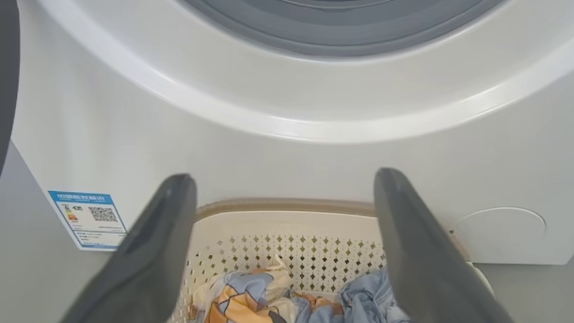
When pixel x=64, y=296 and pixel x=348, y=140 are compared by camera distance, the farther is pixel x=64, y=296.
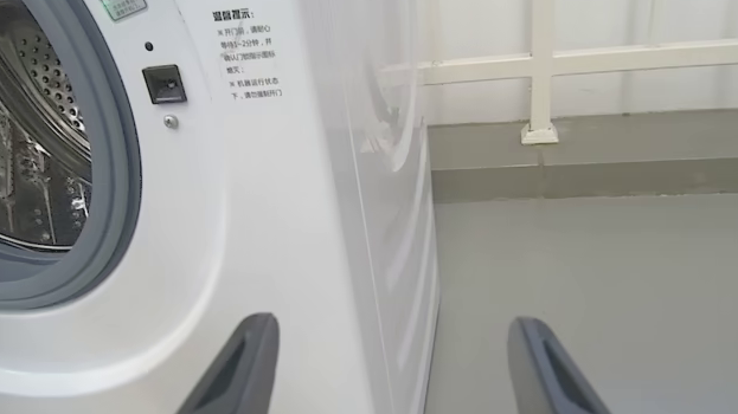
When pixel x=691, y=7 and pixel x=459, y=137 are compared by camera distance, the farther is pixel x=459, y=137.
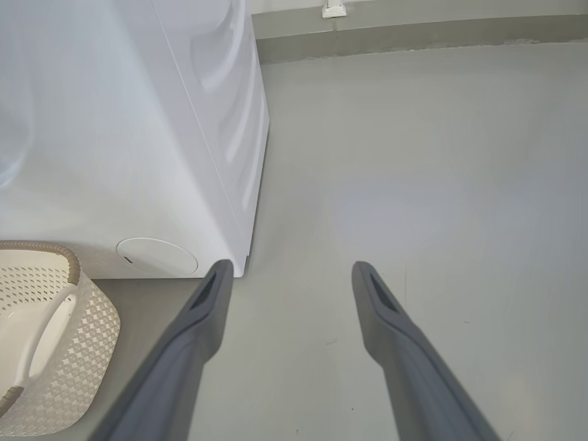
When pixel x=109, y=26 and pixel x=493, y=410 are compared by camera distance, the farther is pixel x=493, y=410.
